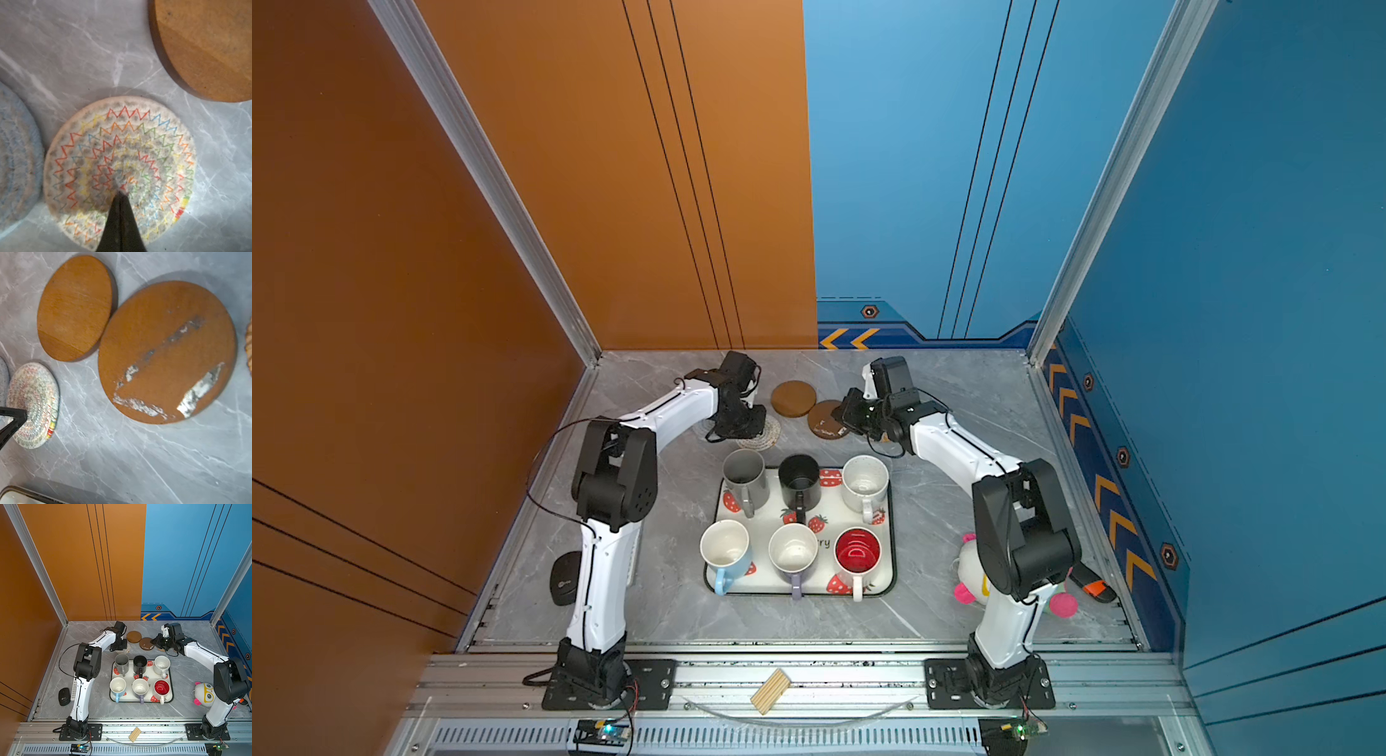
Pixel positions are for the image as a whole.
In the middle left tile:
Q1. Tell me the distance from the viewpoint to the spot at pixel (x=227, y=307).
A1. 20.7 centimetres.

Q2. Given 50 centimetres, is the scarred wooden disc located at (x=167, y=350) nearer the camera than that? (Y/N)
A2. Y.

Q3. the spot at pixel (x=137, y=484) further than 10 centimetres from cam
(Y/N)
A3. Y.

Q4. How much greater is the camera distance to the spot at pixel (x=34, y=434) than to the spot at pixel (x=250, y=364)?
A4. 8.9 centimetres.

Q5. Which has the larger distance to the camera, the spot at pixel (x=246, y=321) or the spot at pixel (x=87, y=429)?
A5. The spot at pixel (x=87, y=429).

Q6. How far into the scene is the spot at pixel (x=28, y=367), counting from the camera?
A6. 29.7 centimetres.

Q7. What is the true 3D distance from the spot at pixel (x=87, y=429) to the spot at pixel (x=250, y=364)?
A7. 14.6 centimetres.

